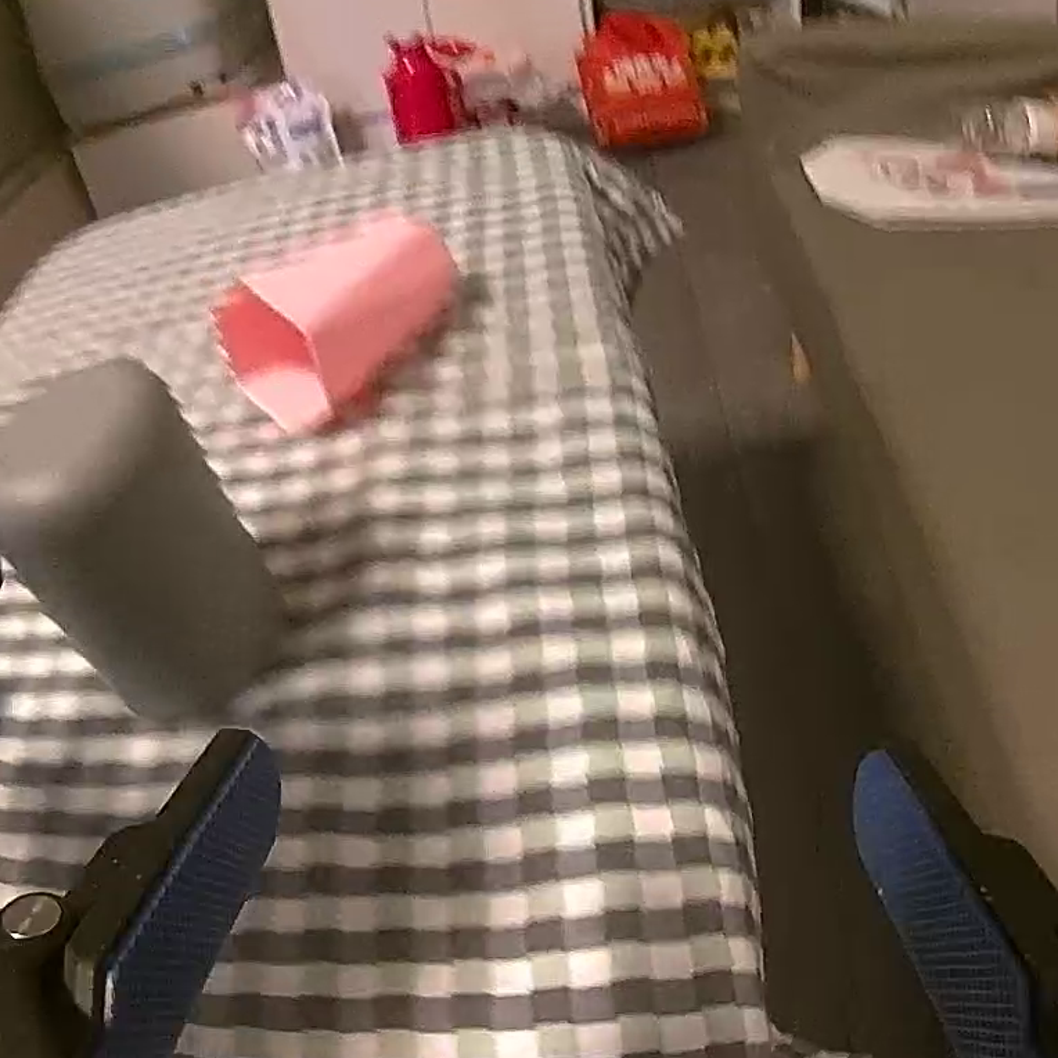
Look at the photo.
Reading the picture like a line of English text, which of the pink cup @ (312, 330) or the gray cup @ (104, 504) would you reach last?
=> the pink cup
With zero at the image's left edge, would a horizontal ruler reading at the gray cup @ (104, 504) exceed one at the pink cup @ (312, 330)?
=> no
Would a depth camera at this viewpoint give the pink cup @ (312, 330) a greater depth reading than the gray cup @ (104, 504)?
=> yes
